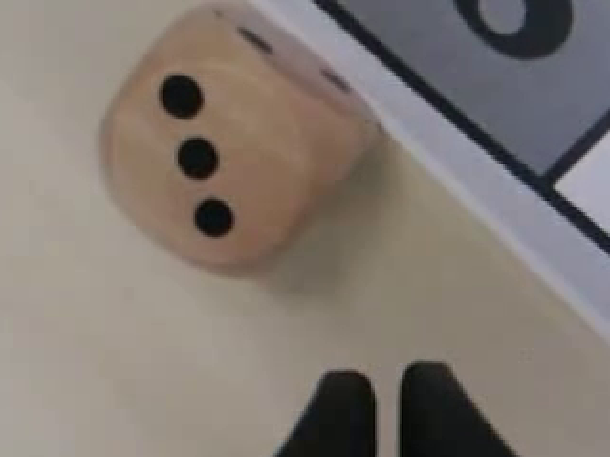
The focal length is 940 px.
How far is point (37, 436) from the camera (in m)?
0.166
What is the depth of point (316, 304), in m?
0.155
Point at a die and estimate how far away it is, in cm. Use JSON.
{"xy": [238, 140], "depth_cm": 12.1}
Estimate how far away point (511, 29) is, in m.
0.141
